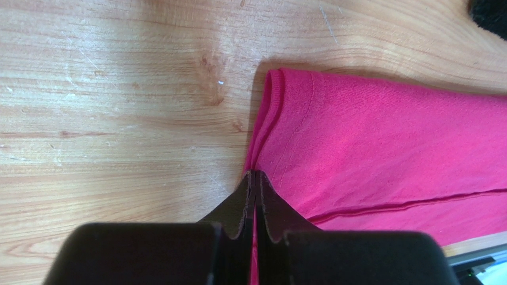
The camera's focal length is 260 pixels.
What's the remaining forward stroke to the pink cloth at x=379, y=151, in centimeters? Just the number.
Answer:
2.9
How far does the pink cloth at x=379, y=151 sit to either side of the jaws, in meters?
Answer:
right 0.084
